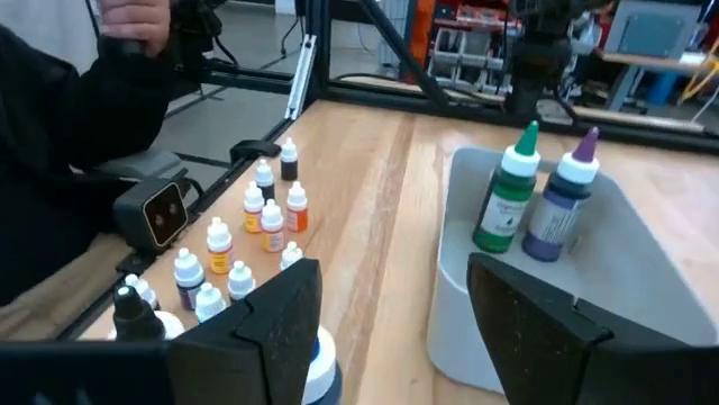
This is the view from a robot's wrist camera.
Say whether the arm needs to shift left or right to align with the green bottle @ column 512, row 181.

right

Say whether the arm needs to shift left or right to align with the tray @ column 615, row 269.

right

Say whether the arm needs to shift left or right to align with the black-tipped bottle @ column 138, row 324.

left

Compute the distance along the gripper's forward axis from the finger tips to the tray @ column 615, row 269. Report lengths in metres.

about 0.140 m

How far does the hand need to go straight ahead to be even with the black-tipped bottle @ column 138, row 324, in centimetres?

about 0.5 cm

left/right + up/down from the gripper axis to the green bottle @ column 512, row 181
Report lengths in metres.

right: 0.112 m, down: 0.030 m

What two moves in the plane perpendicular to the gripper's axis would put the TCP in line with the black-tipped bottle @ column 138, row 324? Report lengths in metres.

left: 0.087 m, down: 0.026 m

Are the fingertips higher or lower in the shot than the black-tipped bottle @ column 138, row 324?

higher

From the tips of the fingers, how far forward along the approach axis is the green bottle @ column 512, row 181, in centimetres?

about 18.6 cm

